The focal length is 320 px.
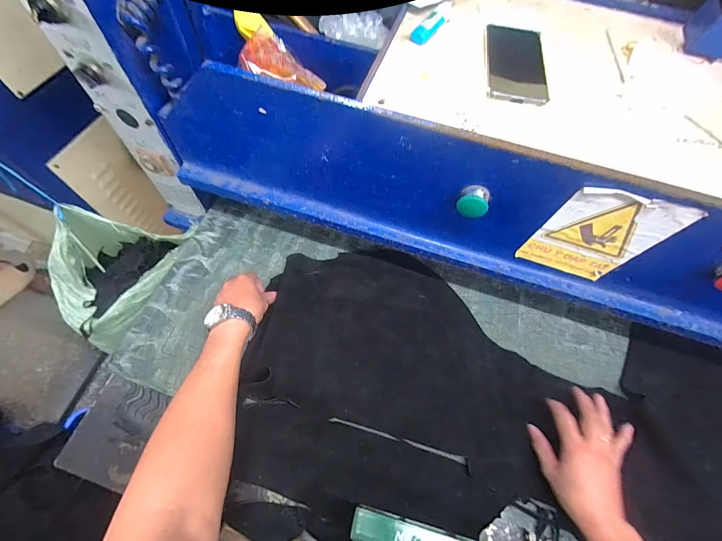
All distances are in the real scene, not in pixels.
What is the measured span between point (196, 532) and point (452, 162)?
1.461 ft

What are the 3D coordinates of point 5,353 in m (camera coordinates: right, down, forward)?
(-1.546, 0.362, 1.386)

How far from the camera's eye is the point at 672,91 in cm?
43.2

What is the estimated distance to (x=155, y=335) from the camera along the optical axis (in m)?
0.550

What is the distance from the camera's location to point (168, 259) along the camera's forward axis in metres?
0.718

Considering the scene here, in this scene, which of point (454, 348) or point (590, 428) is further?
point (454, 348)

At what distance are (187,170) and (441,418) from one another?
0.610 m

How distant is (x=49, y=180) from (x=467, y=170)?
1.209m

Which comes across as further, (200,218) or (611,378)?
(200,218)

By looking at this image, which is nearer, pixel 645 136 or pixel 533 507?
pixel 645 136

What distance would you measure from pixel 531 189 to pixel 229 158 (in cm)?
44.6

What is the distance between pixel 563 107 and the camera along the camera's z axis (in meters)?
0.397

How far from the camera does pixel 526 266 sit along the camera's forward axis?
1.659ft

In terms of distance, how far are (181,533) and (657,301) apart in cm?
65.9

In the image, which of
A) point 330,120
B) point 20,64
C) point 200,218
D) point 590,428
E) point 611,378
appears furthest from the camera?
point 20,64

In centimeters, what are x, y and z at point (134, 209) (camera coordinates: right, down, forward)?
(-88.9, -23.7, 125.0)

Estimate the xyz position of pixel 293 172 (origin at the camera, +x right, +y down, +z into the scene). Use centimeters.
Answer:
(-10.4, -15.2, 49.4)

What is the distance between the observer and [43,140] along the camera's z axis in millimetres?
894

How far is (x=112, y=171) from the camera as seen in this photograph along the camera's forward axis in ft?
3.630

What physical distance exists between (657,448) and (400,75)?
2.232ft

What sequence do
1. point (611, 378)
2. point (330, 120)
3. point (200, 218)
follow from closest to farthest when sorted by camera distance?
1. point (330, 120)
2. point (611, 378)
3. point (200, 218)

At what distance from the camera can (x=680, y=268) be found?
42.0 cm

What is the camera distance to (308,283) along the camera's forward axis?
59.4 cm
